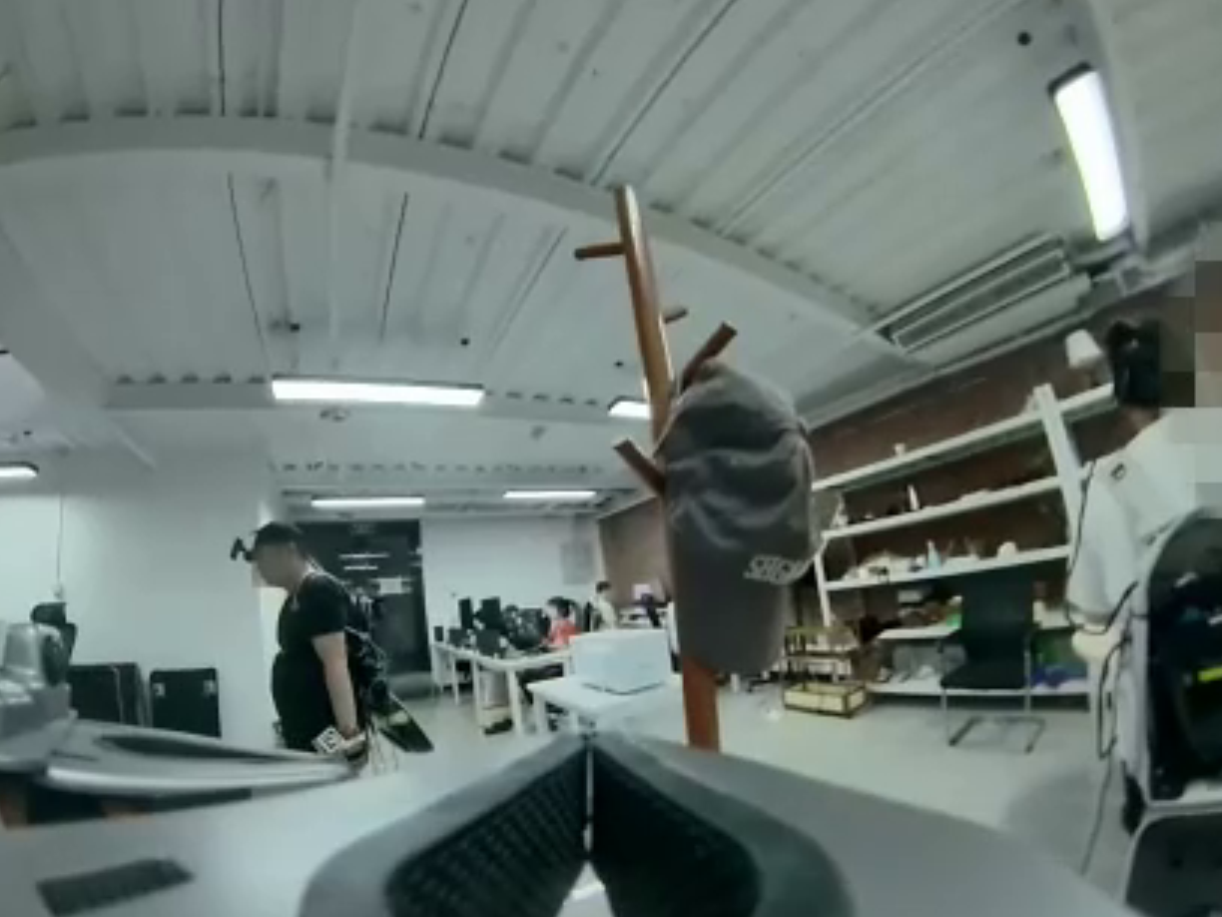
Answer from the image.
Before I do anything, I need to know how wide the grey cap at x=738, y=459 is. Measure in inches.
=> 4.9in, roughly.
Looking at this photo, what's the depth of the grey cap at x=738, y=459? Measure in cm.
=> It's roughly 33.9cm from the lens.
